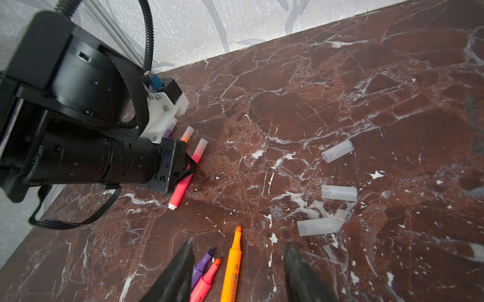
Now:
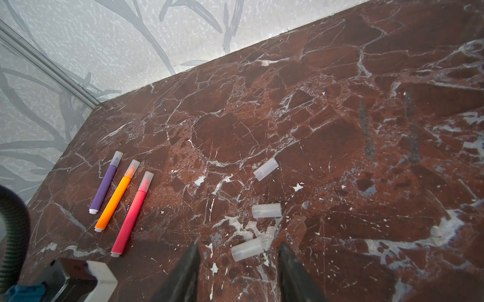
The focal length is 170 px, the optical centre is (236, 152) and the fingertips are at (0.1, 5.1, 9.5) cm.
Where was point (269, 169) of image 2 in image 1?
[341, 152]
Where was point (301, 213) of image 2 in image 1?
[381, 202]
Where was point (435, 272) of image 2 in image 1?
out of view
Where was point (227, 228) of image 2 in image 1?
[288, 203]
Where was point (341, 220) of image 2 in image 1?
[436, 217]
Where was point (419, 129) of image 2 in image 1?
out of view
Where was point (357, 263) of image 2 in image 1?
[458, 266]
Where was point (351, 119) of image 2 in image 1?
[452, 111]
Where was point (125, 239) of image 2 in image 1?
[181, 196]
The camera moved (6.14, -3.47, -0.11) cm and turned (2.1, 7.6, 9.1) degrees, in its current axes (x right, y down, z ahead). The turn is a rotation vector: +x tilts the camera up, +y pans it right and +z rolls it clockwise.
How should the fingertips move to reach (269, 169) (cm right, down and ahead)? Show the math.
In image 1: (341, 152)
Lens distortion: small
With the camera's turn undone = (341, 152) rotated by (-2.1, -7.6, -9.1) degrees = (311, 144)
Disparity in x = 311 - 269 = 42 px
Pixels from centre = 311 - 236 = 75 px
Depth = (focal length · move right - pixels from centre · move ahead) / disparity = (170 · 6.14 - 75 · (-0.11)) / 42 = (1043.8 - (-8.25)) / 42 = 1052.05 / 42 = 25.0 cm
Right of the camera ≈ 4.9 cm
Down from the camera ≈ 2.3 cm
Offset = (right, down, depth) - fingertips = (4.9, 2.3, 25.0) - (0.1, 5.1, 9.5) = (4.8, -2.8, 15.5) cm
Between the fingers? no
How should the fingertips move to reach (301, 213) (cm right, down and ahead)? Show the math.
In image 1: (381, 202)
Lens distortion: small
With the camera's turn undone = (381, 202) rotated by (-2.1, -7.6, -9.1) degrees = (353, 184)
Disparity in x = 353 - 301 = 52 px
Pixels from centre = 353 - 236 = 117 px
Depth = (focal length · move right - pixels from centre · move ahead) / disparity = (170 · 6.14 - 117 · (-0.11)) / 52 = (1043.8 - (-12.87)) / 52 = 1056.67 / 52 = 20.3 cm
Right of the camera ≈ 7.8 cm
Down from the camera ≈ 6.8 cm
Offset = (right, down, depth) - fingertips = (7.8, 6.8, 20.3) - (0.1, 5.1, 9.5) = (7.7, 1.7, 10.8) cm
Between the fingers? no
